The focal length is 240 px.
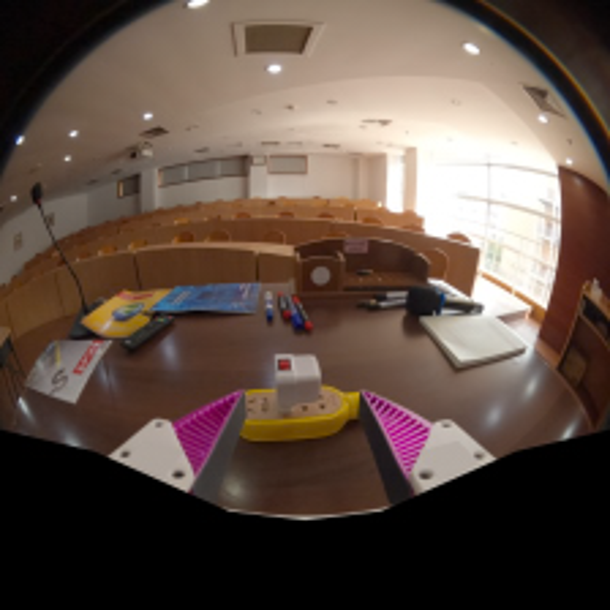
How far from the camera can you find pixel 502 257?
3.260 meters

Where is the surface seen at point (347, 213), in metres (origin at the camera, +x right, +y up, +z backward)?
(0.692, 1.495, -3.714)

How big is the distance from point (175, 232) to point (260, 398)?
12.897 ft

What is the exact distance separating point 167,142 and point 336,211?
3461 millimetres

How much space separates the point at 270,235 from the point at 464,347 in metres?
2.539

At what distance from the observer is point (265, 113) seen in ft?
8.226

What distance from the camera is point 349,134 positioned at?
379.0 cm

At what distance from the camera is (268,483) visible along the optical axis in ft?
0.635

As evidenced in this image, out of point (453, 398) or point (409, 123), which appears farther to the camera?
point (409, 123)

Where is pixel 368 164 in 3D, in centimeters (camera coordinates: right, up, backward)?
(194.6, 426.5, -621.5)

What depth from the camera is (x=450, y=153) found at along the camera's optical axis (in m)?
3.709

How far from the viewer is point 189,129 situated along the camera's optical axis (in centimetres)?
263.2

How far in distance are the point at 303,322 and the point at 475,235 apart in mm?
5148

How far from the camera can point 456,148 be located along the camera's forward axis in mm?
3166

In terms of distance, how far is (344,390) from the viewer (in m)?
0.328

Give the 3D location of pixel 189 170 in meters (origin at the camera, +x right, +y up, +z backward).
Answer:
(-3.478, 4.009, -5.671)

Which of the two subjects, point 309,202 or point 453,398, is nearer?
point 453,398

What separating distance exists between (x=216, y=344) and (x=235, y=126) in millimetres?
4113

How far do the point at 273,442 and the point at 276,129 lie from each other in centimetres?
464.5

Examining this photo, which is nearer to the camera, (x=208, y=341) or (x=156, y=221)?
(x=208, y=341)

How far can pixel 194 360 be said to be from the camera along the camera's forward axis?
0.380 m

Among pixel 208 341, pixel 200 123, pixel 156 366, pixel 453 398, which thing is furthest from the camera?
pixel 200 123

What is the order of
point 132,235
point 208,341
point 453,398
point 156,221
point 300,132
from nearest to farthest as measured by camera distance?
point 453,398
point 208,341
point 132,235
point 300,132
point 156,221
